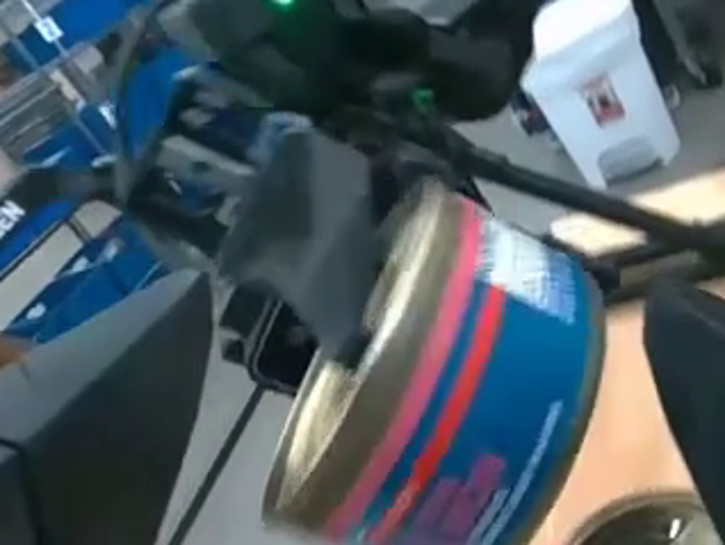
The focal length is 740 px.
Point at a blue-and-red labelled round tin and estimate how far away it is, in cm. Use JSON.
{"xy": [422, 486], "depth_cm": 16.2}
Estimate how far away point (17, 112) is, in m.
3.281
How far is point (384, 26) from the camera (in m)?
0.338
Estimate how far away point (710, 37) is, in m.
3.078
